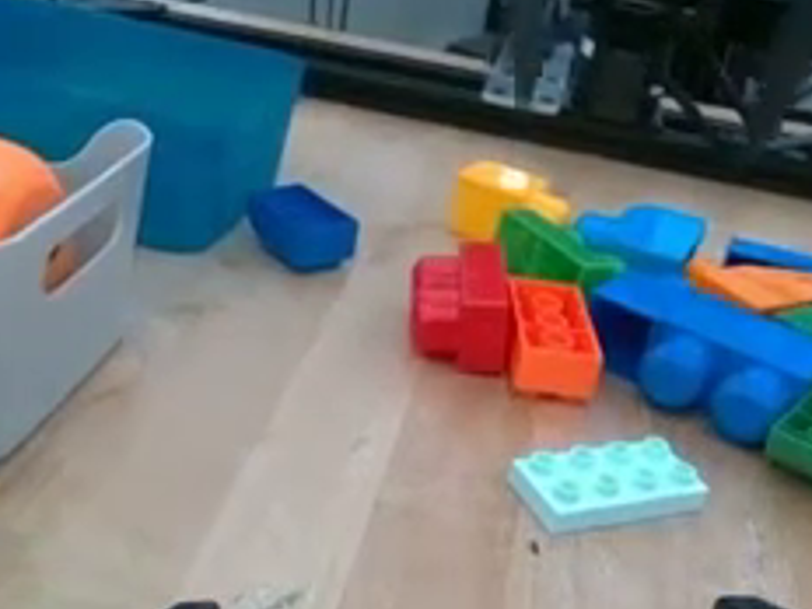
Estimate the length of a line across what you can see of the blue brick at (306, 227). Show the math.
Actual span ≈ 5.0 cm
Edges: (253, 227), (358, 227)
Span in pixels = 358 − 253 = 105 px
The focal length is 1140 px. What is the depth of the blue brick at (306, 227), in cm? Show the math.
Depth = focal length × actual span ÷ span in pixels = 1140 × 5.0 ÷ 105 = 54.3 cm
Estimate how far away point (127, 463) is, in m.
0.388
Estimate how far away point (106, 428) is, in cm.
40.3
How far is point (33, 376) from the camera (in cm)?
37.4
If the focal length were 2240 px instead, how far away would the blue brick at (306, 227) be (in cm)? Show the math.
Depth = focal length × actual span ÷ span in pixels = 2240 × 5.0 ÷ 105 = 106.7 cm
